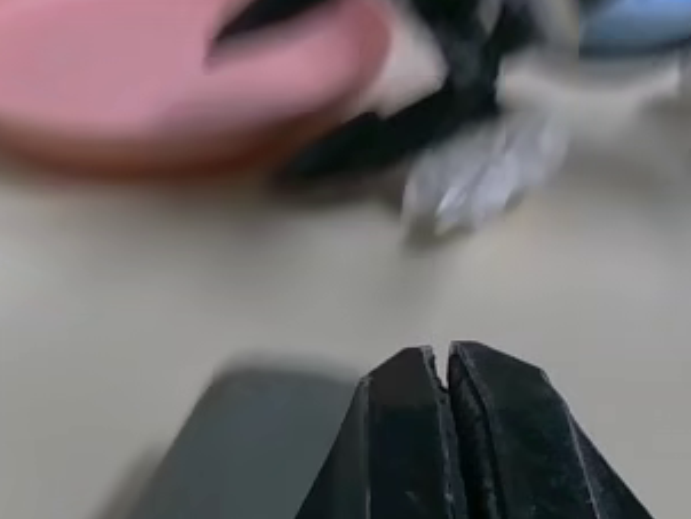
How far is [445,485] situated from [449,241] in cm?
25.8

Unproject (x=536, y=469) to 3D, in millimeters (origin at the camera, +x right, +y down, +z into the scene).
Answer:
(15, 16, 68)

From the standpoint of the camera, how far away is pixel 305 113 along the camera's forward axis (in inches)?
13.82

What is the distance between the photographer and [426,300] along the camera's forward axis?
0.296 metres

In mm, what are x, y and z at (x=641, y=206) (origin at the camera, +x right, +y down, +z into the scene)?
(114, -20, 344)

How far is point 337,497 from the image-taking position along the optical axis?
68 mm

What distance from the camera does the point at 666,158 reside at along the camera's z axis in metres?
0.371

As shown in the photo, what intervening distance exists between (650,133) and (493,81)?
4.61 inches

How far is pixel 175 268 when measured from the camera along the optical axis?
0.305 meters

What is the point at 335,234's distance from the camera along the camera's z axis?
0.324 metres

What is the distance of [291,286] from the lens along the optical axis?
0.300 meters

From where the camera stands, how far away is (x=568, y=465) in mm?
70

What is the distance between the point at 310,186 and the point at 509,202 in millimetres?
75

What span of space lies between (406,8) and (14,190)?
0.158 meters

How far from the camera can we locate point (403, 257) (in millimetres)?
314

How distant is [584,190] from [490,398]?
28.9cm

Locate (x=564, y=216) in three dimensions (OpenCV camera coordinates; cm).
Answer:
(8.2, -1.6, 33.8)
